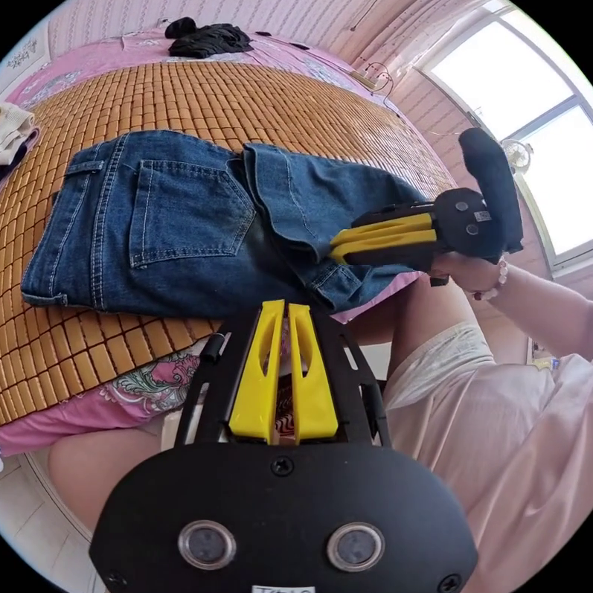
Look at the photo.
How far away does the spot at (150,411) sit from the point where this was shot? (in centimeters)
20.2
How far away does the spot at (451,184) sit from the point where this was shot? (in centimeters)
91.6
How far away does the spot at (181,172) sit from the point where this was shot? (in centimeters)
21.8
How far away does the spot at (202,187) sit from the point where this was shot? (in centimeters)
23.7
How far away does the spot at (153,210) sit from the point where this was shot? (in centimeters)
19.8
